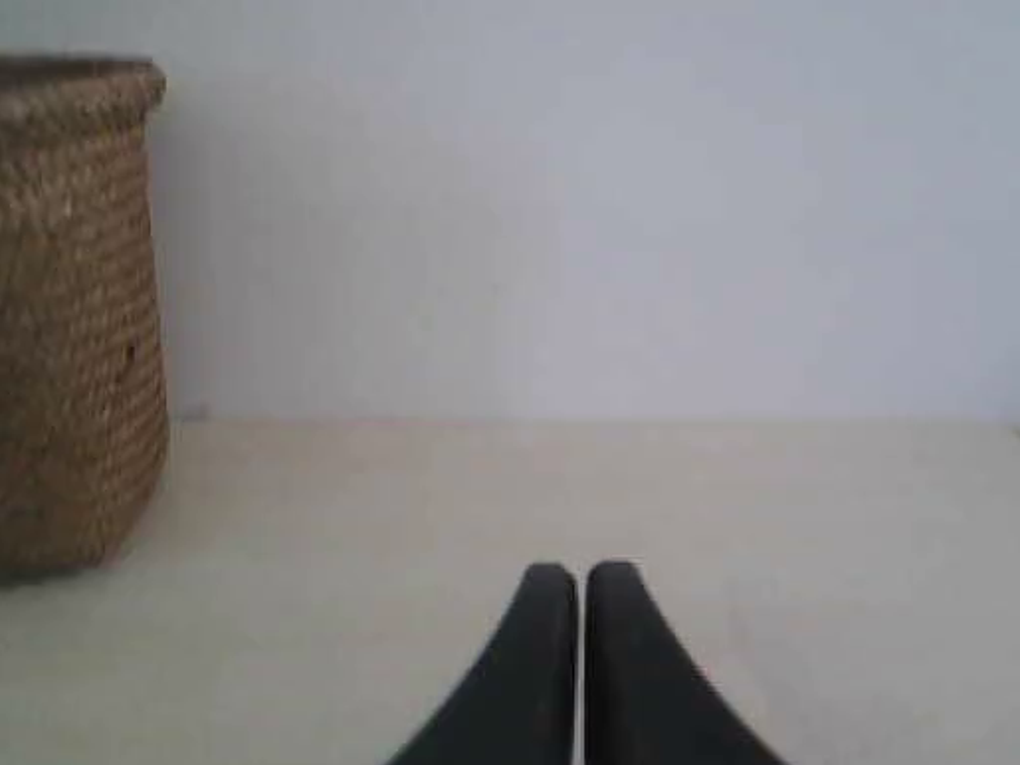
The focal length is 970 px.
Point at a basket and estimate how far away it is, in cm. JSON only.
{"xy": [52, 314], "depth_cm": 47.5}
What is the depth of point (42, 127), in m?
0.443
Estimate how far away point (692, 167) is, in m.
0.638
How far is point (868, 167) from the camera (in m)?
0.644
